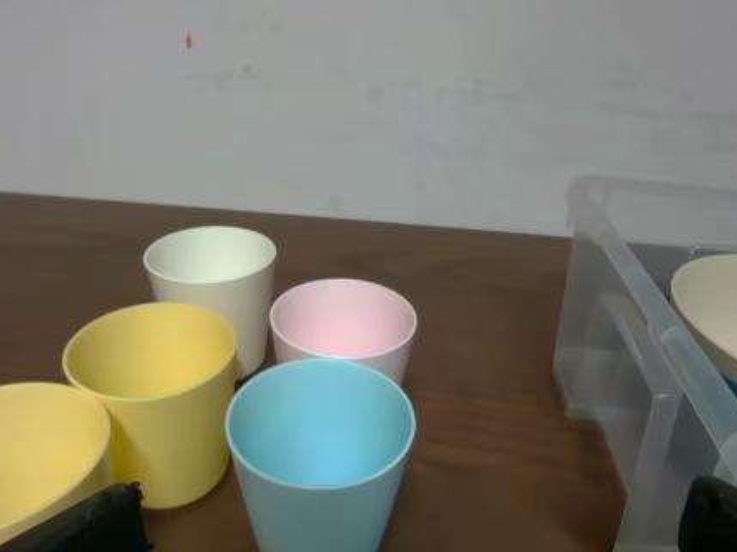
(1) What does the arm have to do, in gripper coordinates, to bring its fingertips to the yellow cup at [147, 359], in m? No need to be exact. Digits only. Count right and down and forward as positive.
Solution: (-0.14, 0.08, 0.18)
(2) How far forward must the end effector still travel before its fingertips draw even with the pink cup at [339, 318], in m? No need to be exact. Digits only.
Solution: 0.23
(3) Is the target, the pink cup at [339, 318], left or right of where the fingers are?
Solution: left
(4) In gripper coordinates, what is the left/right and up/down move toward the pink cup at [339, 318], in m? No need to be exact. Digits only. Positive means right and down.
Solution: (-0.04, 0.08)
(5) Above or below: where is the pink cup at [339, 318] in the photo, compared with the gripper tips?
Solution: Above
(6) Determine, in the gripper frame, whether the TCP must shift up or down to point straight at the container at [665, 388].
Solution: down
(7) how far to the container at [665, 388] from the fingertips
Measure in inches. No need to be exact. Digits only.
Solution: 7
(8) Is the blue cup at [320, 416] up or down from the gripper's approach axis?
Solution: down
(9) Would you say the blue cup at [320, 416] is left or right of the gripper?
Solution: left
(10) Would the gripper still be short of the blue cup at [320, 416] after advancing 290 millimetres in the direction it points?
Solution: No
